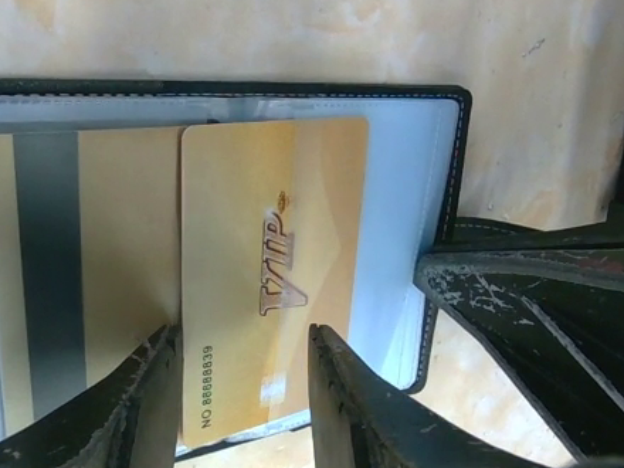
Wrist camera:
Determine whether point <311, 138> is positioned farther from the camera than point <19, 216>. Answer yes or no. Yes
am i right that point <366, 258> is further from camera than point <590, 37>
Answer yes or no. No
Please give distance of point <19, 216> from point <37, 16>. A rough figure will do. ~40 millimetres
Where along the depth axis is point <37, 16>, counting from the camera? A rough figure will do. ~118 millimetres
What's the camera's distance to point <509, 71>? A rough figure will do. ~206 millimetres
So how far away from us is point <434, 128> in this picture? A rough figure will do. ~186 millimetres
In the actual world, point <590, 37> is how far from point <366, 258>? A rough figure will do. ~120 millimetres
